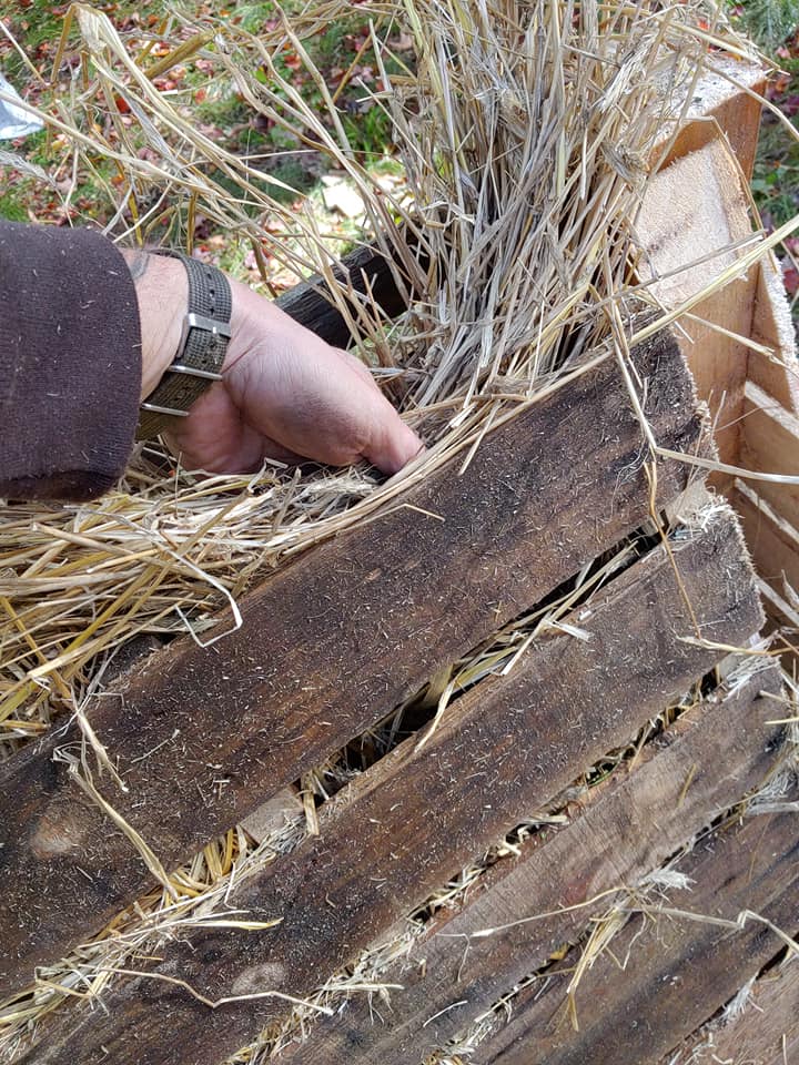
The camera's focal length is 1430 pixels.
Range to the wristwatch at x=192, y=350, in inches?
roughly 21.9in
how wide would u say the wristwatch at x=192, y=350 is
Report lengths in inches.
roughly 0.7in
